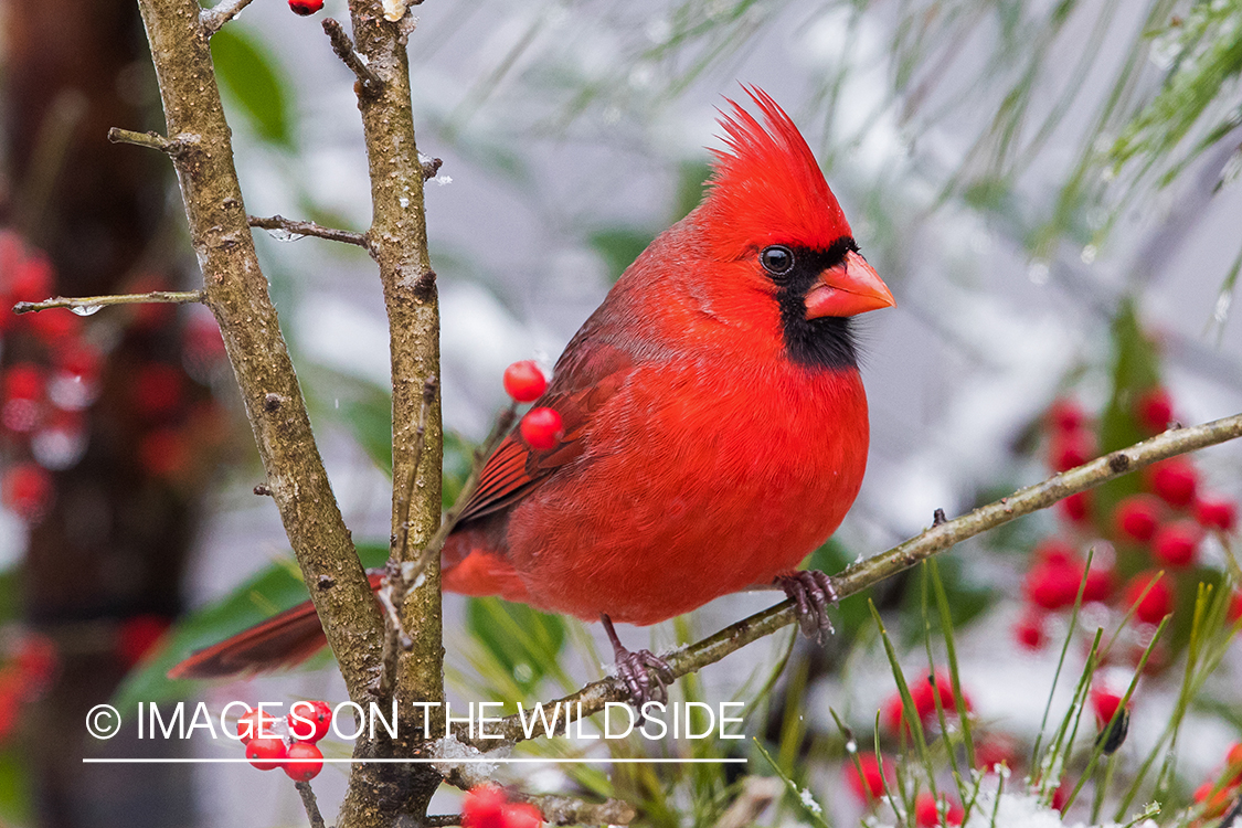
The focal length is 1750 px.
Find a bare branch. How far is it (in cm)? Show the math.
Pixel: (115, 298)
Opposite edges: (12, 308), (201, 296)
Span in pixels = sqrt((201 - 12)^2 + (308 - 296)^2) = 189 px
Real span: about 4.7 cm
Distance from the camera = focal length * real span / span in pixels = 1750 * 4.7 / 189 = 43.5 cm
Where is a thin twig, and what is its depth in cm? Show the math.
Pixel: (396, 558)
Opposite edges: (381, 697), (428, 377)
Span in pixels = sqrt((428 - 381)^2 + (697 - 377)^2) = 323 px
Real span: about 7.7 cm
Distance from the camera = focal length * real span / span in pixels = 1750 * 7.7 / 323 = 41.7 cm
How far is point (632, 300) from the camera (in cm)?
61.1
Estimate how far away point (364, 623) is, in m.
0.451
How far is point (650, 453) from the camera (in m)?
0.554
